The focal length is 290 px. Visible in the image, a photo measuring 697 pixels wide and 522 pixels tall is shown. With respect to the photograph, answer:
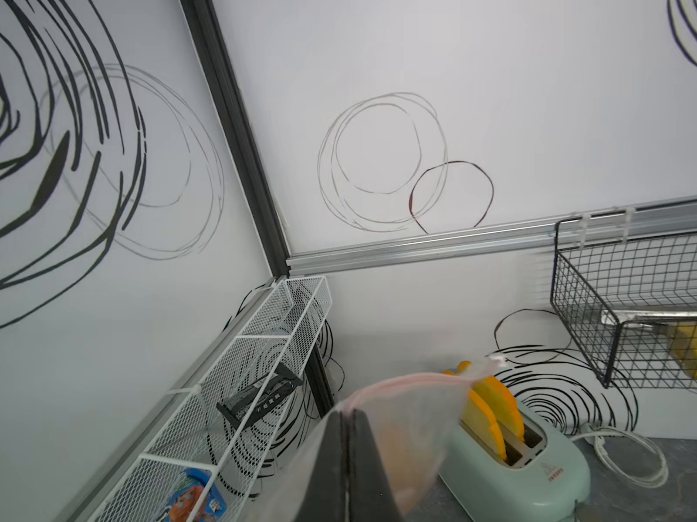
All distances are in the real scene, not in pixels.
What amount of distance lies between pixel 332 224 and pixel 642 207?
1.387 feet

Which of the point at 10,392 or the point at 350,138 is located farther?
the point at 350,138

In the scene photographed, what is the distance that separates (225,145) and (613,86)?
509 mm

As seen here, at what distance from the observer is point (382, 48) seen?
0.386 meters

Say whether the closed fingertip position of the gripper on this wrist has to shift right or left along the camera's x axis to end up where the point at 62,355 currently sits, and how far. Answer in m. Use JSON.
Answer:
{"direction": "left", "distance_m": 0.222}

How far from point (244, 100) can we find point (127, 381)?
379 millimetres

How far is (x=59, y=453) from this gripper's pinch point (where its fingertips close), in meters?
0.259

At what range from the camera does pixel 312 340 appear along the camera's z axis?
1.347ft

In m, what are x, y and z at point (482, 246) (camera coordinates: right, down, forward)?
(0.200, -0.020, 0.441)

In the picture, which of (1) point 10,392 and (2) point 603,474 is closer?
(1) point 10,392

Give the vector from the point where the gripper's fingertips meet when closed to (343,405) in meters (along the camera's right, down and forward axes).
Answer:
(-0.001, -0.008, -0.002)

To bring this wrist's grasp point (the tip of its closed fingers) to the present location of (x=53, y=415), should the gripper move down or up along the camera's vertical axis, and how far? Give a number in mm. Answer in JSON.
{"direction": "down", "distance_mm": 56}

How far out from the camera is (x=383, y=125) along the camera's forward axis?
0.426m

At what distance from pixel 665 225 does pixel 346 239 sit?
429 millimetres

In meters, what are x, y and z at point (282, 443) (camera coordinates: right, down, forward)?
(-0.114, 0.294, 0.500)

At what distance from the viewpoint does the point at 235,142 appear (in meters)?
0.440

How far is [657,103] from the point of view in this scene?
35.2cm

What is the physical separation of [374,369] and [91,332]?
0.503m

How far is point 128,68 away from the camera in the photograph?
30.4 centimetres

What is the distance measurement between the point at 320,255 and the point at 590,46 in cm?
42.9

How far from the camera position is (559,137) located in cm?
38.8

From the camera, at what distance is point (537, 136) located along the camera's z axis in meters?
0.393

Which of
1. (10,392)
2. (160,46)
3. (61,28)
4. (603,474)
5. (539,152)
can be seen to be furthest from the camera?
(603,474)

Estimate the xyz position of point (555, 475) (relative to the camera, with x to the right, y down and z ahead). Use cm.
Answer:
(26.0, 25.2, 36.8)

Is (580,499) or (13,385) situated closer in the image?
(13,385)

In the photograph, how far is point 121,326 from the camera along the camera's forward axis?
0.269m

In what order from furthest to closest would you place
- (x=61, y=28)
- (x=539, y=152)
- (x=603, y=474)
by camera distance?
1. (x=603, y=474)
2. (x=539, y=152)
3. (x=61, y=28)
